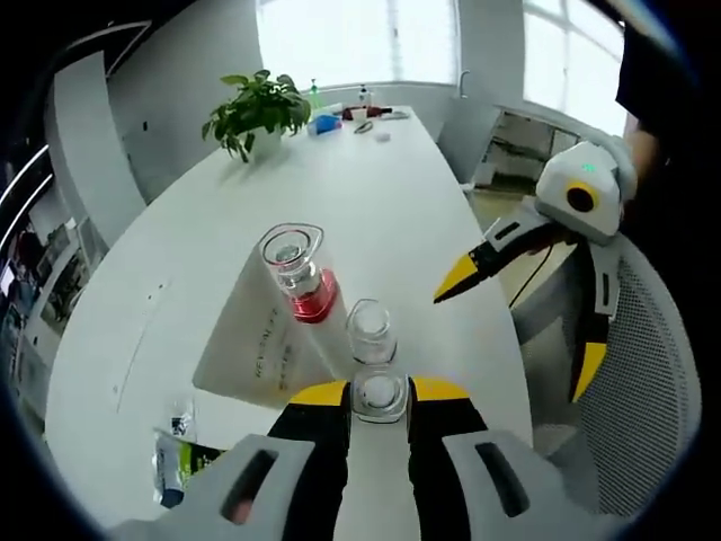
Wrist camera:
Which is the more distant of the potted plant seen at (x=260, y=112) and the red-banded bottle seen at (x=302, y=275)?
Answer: the potted plant
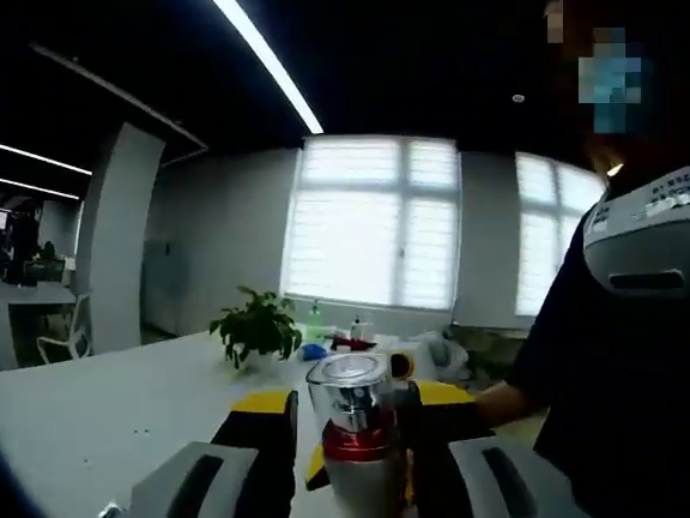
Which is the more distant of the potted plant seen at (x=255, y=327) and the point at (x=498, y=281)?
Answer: the point at (x=498, y=281)
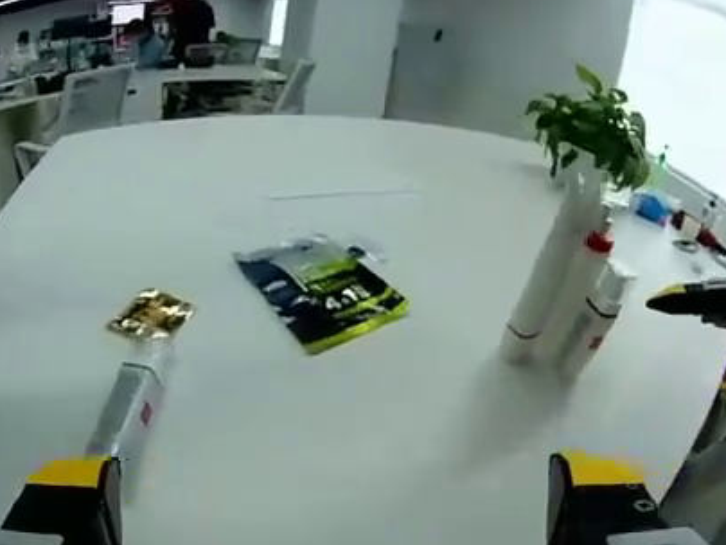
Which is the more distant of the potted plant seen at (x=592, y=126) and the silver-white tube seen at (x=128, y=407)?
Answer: the potted plant
